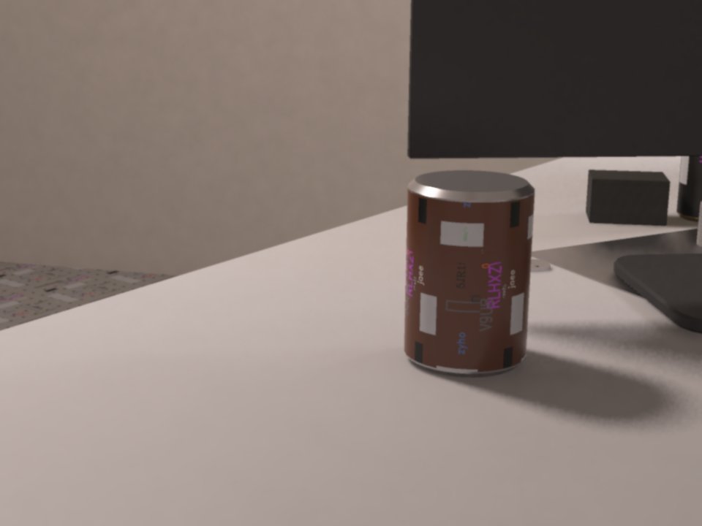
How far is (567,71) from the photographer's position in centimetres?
73.7

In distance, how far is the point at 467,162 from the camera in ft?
11.67

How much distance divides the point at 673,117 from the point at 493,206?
211mm

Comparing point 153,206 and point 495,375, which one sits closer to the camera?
point 495,375

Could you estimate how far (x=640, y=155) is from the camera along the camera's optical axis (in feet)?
2.49

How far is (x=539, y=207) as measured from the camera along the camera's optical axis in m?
1.09

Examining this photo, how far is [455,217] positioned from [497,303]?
5.6 centimetres

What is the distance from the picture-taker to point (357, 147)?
3.63 metres

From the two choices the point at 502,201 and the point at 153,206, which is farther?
the point at 153,206

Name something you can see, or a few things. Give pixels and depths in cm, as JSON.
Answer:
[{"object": "can", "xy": [468, 272], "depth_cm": 62.0}]

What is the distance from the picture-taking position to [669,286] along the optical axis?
2.580 feet

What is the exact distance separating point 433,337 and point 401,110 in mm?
2976

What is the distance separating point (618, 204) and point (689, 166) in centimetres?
7.7

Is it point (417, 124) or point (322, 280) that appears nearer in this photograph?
point (417, 124)

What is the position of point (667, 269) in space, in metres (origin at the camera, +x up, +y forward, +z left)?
(-0.005, 0.829, -0.238)

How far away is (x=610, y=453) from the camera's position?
54.4 cm

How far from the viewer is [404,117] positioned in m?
3.57

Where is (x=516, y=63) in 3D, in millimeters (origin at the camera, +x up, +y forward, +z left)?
(132, 732, -110)
